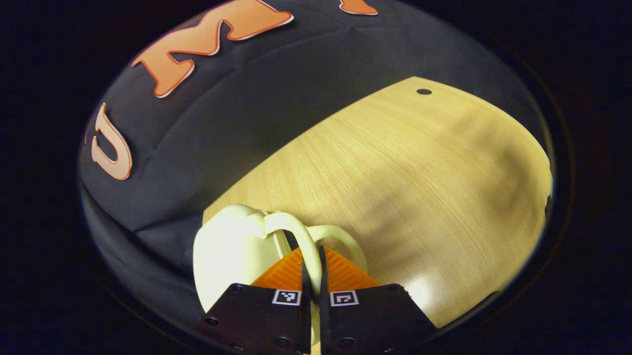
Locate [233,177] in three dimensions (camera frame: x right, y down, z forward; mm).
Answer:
(-231, -11, 407)

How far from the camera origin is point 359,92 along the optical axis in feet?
1.160

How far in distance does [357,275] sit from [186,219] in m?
0.633

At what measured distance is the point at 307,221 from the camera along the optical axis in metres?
0.300

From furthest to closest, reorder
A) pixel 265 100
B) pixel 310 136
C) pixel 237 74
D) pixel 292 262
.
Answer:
pixel 310 136 > pixel 265 100 > pixel 237 74 > pixel 292 262

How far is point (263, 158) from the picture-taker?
406 millimetres

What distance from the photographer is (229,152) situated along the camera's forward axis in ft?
1.118

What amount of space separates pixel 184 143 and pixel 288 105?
0.257 metres

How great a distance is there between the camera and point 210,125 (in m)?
0.264

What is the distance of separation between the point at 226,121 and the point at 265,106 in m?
0.091

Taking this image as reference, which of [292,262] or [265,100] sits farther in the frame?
[265,100]

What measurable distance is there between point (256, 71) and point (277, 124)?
15.4 cm

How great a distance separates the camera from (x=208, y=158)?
1.047 feet

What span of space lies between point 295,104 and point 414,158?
286mm

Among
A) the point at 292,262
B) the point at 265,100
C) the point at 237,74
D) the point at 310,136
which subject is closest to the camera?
the point at 292,262

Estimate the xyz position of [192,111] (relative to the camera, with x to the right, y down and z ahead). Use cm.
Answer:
(-24.4, -15.7, 21.5)

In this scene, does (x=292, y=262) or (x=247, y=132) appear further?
(x=247, y=132)

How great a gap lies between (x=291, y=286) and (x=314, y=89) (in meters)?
0.383

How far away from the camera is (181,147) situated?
10.12 inches

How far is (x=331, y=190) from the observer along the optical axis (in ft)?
1.049

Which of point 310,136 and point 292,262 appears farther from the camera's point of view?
point 310,136

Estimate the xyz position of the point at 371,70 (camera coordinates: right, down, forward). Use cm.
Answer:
(15.2, -33.7, 30.7)

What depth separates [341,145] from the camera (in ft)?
1.209
